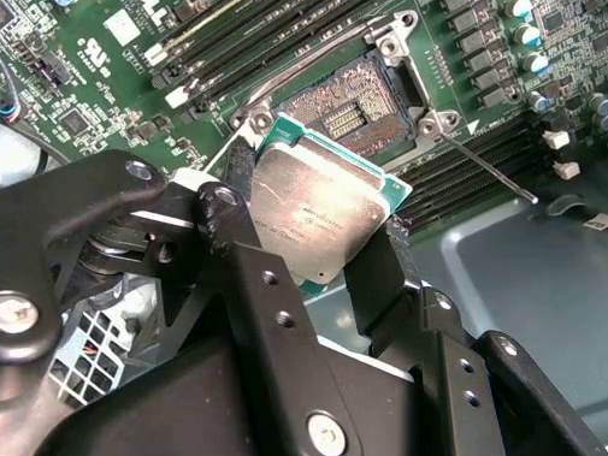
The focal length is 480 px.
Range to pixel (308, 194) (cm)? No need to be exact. 15 cm
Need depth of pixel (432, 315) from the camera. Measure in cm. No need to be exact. 12 cm
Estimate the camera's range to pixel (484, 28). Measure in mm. 224 mm
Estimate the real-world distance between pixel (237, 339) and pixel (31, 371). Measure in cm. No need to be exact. 3 cm
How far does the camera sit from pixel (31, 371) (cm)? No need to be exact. 6 cm
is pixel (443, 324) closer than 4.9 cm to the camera no
